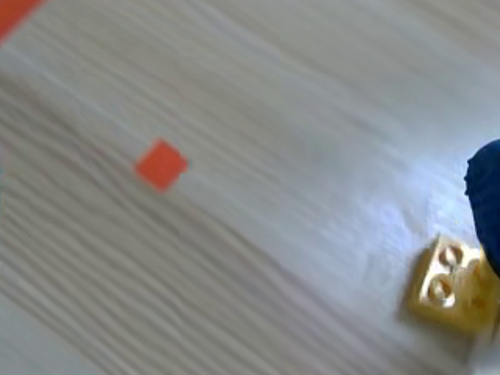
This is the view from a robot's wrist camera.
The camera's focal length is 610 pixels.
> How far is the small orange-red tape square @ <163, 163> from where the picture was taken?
Approx. 11.4 inches.
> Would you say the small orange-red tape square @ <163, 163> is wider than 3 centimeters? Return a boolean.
False
